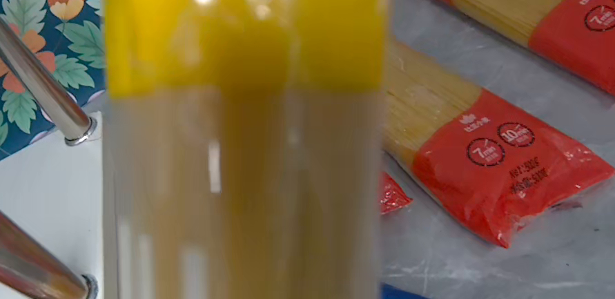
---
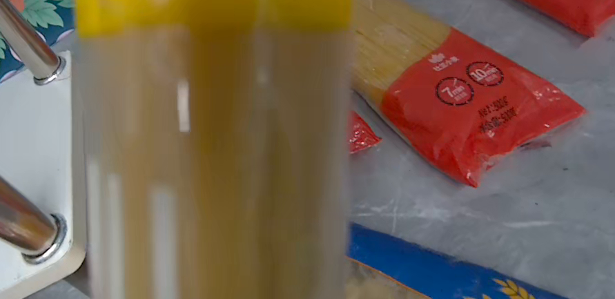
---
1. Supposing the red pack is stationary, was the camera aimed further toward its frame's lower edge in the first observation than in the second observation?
no
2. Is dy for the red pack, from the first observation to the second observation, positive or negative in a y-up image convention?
positive
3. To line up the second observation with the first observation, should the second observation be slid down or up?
down
